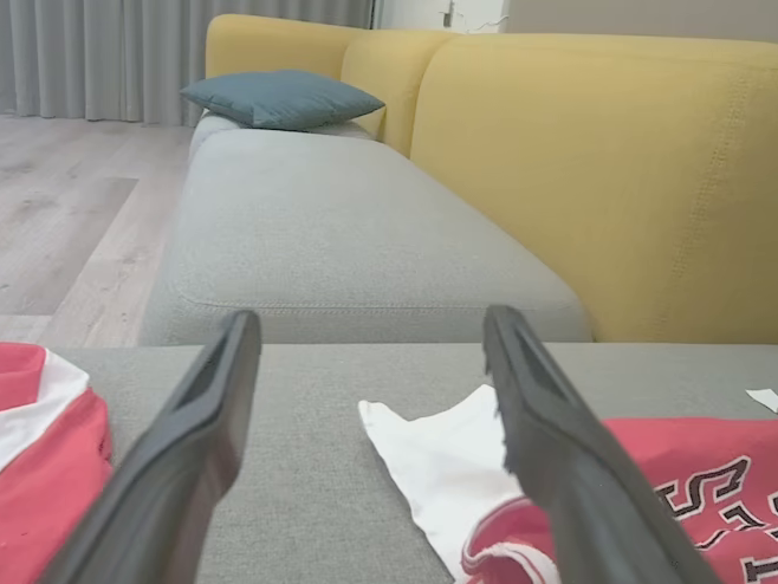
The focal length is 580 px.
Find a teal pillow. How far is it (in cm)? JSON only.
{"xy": [280, 96], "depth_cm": 170.3}
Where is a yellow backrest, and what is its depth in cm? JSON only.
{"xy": [652, 180], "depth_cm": 71.3}
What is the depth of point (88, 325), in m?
1.22
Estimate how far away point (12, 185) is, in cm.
205.1
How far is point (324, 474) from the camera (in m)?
0.33
